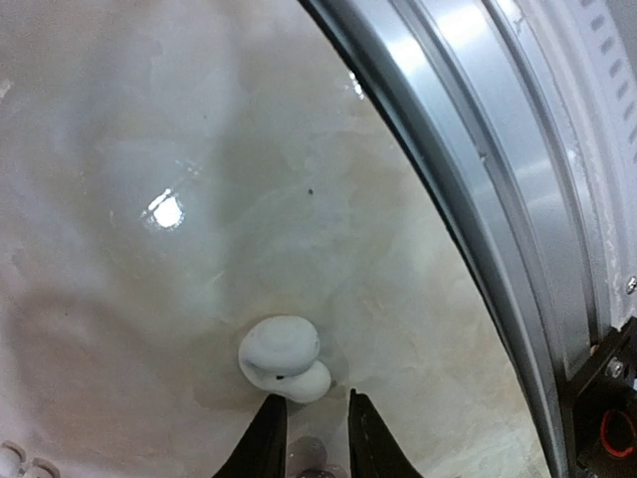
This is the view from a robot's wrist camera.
Is my end effector aligned on the white earbud at pixel (280, 349) inside 5.1 centimetres? Yes or no?

yes

Find the distance between the white earbud at pixel (280, 349) and the camera.

about 8.6 centimetres

